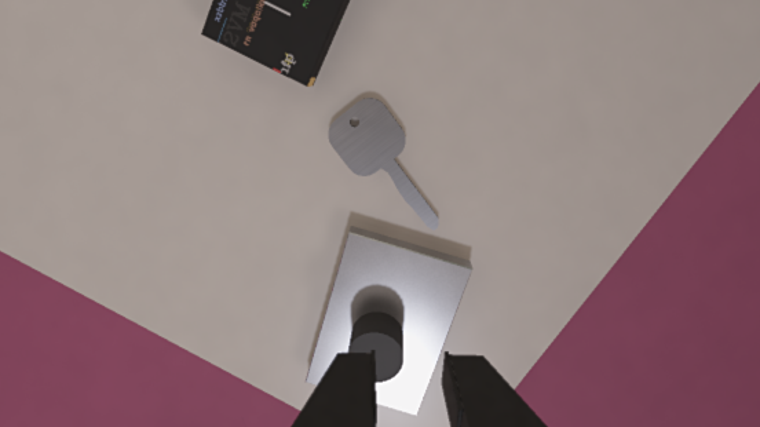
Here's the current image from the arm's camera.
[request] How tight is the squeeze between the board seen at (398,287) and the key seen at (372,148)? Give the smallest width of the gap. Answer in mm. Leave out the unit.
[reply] 9
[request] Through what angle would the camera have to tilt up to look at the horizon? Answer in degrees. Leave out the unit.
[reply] 74
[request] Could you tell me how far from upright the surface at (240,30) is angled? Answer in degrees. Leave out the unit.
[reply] 90
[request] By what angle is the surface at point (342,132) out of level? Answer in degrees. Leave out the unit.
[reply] 0
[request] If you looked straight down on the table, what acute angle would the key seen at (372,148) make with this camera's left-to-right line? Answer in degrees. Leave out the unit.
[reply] 53
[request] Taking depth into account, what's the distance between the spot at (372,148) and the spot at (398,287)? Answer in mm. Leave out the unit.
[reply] 59
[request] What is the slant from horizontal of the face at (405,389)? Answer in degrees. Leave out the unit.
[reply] 0
